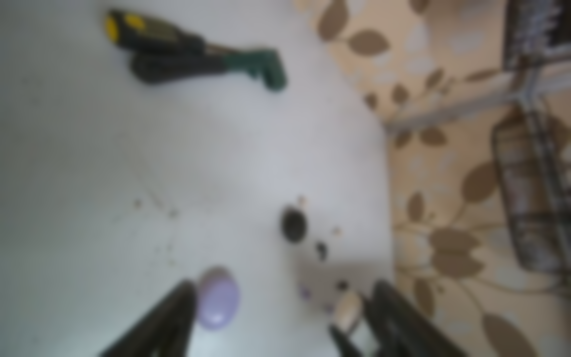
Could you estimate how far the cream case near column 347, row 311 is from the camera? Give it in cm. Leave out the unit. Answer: 23.2
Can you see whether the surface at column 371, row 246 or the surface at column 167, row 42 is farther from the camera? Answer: surface at column 371, row 246
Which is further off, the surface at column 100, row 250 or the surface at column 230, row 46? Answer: surface at column 230, row 46
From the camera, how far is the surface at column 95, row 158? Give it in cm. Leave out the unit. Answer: 16.8
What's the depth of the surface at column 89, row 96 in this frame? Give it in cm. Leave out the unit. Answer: 16.9
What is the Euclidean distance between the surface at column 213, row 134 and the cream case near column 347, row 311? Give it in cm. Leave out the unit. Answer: 25.6
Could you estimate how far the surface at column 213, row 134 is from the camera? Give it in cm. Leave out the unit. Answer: 25.1
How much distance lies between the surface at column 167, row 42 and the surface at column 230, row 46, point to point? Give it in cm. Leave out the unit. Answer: 11.1
